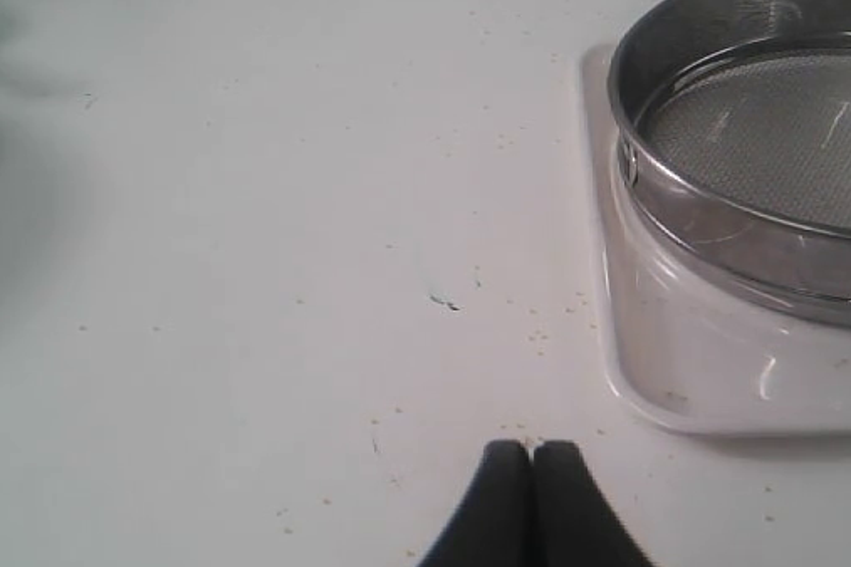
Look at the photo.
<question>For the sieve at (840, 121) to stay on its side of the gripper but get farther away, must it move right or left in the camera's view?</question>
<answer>right</answer>
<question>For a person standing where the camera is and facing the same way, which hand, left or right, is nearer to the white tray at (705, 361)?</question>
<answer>right</answer>
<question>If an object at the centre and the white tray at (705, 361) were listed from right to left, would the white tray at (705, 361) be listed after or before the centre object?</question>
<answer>before</answer>
